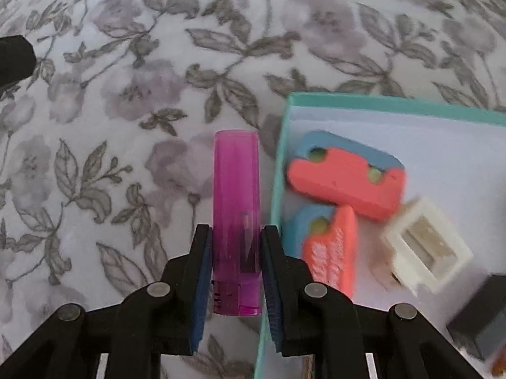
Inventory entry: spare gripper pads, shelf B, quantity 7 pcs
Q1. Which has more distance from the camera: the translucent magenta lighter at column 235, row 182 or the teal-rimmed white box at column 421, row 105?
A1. teal-rimmed white box

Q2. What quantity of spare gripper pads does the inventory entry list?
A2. The entry lists 7 pcs of spare gripper pads.

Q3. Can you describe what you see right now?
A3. I see a translucent magenta object between two black gripper fingers, next to a teal-rimmed white box holding a few small colourful items.

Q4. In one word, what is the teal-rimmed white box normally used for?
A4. Storage

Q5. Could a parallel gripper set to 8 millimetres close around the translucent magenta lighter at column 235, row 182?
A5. no

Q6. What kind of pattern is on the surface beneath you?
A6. The surface has a floral pattern of grey flowers and leaves on a pale background.

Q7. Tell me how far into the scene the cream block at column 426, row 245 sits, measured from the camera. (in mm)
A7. 135

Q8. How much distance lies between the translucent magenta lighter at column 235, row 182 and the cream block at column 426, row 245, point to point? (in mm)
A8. 114

